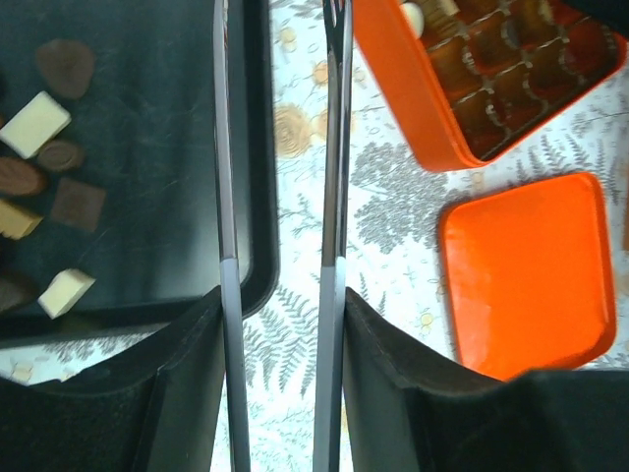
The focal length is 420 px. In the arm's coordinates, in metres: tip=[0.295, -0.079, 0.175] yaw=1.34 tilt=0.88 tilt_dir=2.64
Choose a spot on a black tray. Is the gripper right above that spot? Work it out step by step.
Black tray: at (142, 115)
Going straight down, the gripper lands at: (218, 258)
Offset right in the image ~ -0.051 m
Offset up in the image ~ 0.099 m
Image right, in the arm's axes = (cos(yaw), sin(yaw)) = (cos(1.34), sin(1.34)) = (0.229, 0.973)
Image up, in the arm's axes = (-sin(yaw), cos(yaw)) = (-0.973, 0.229)
Move = offset right * image right + offset up * image up = -0.051 * (0.229, 0.973) + 0.099 * (-0.973, 0.229) = (-0.108, -0.027) m
Goal = tip + move = (0.295, -0.079) + (-0.108, -0.027) = (0.187, -0.106) m
Length of the move = sqrt((-0.108)**2 + (-0.027)**2) = 0.111 m
Lined up (within 0.02 m)? 0.111 >= 0.02, so no
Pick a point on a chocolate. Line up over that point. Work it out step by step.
Chocolate: at (64, 56)
Going straight down, the gripper lands at: (218, 258)
Offset right in the image ~ -0.095 m
Offset up in the image ~ 0.125 m
Image right, in the arm's axes = (cos(yaw), sin(yaw)) = (cos(1.34), sin(1.34)) = (0.229, 0.973)
Image up, in the arm's axes = (-sin(yaw), cos(yaw)) = (-0.973, 0.229)
Move = offset right * image right + offset up * image up = -0.095 * (0.229, 0.973) + 0.125 * (-0.973, 0.229) = (-0.143, -0.064) m
Goal = tip + move = (0.295, -0.079) + (-0.143, -0.064) = (0.152, -0.143) m
Length of the move = sqrt((-0.143)**2 + (-0.064)**2) = 0.157 m
Lined up before moving (within 0.02 m)? 0.157 >= 0.02, so no
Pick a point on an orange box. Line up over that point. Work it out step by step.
Orange box: at (571, 54)
Going straight down, the gripper lands at: (218, 258)
Offset right in the image ~ 0.274 m
Offset up in the image ~ 0.161 m
Image right, in the arm's axes = (cos(yaw), sin(yaw)) = (cos(1.34), sin(1.34)) = (0.229, 0.973)
Image up, in the arm's axes = (-sin(yaw), cos(yaw)) = (-0.973, 0.229)
Move = offset right * image right + offset up * image up = 0.274 * (0.229, 0.973) + 0.161 * (-0.973, 0.229) = (-0.094, 0.303) m
Goal = tip + move = (0.295, -0.079) + (-0.094, 0.303) = (0.201, 0.224) m
Length of the move = sqrt((-0.094)**2 + 0.303**2) = 0.317 m
Lined up before moving (within 0.02 m)? 0.317 >= 0.02, so no
